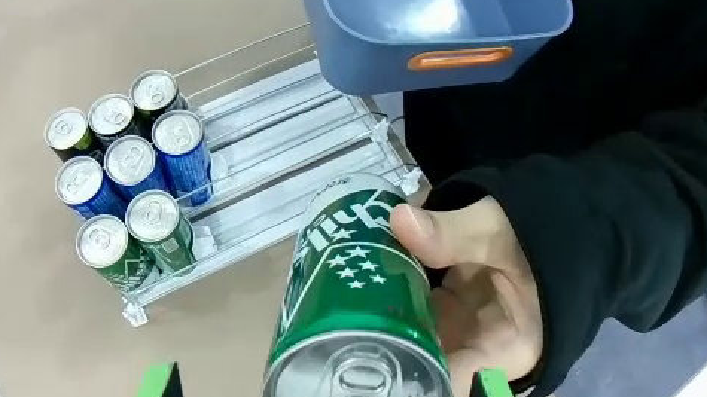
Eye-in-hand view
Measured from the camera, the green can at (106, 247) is 47.4 centimeters away.
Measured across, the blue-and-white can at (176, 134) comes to 4.4 centimeters.
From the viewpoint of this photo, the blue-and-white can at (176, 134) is 51.7 centimeters away.
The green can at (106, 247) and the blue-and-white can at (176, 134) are 13.2 centimeters apart.
